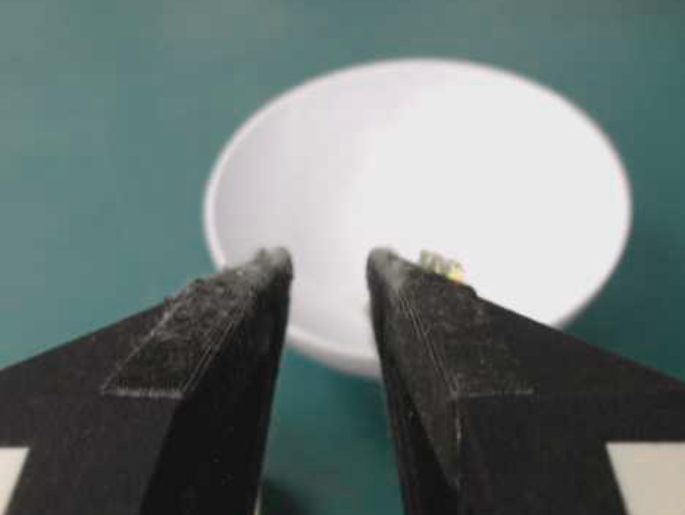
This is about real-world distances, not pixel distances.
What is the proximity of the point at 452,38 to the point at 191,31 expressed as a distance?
0.476ft

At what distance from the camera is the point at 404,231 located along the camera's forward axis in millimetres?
403

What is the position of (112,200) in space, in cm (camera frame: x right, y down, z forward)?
(-10.8, -2.7, 45.0)

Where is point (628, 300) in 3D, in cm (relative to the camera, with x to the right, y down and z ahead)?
(11.7, 1.8, 39.1)

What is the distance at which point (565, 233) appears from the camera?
36.7cm

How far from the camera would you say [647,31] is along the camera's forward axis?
0.508 m

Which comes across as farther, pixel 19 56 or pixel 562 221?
pixel 19 56

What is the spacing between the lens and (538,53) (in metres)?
0.501

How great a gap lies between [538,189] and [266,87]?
0.569 feet

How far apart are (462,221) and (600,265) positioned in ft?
0.290

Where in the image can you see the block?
(440,267)

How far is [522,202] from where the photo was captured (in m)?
0.393

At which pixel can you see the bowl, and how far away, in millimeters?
[419, 189], 410 millimeters

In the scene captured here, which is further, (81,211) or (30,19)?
(30,19)

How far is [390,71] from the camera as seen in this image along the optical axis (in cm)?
39.3

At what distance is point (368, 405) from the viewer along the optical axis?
14.46 inches

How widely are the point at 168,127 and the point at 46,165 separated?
62 mm

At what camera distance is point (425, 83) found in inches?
15.55

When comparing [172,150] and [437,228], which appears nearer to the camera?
[437,228]
